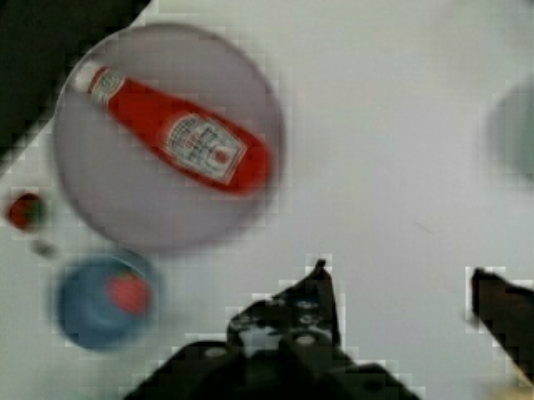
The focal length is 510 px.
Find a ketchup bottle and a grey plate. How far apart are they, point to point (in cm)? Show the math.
Ketchup bottle: pixel (206, 145), depth ≈ 51.5 cm
Grey plate: pixel (136, 199), depth ≈ 55.2 cm
Offset across the image ≈ 9.8 cm
Depth offset = 55.2 - 51.5 = 3.7 cm
Straight-line distance = √(offset across the image² + depth offset²) = √(9.8² + 3.7²) = 10.5 cm
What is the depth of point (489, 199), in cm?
57.4
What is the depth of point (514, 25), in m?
0.57
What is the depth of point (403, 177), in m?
0.57
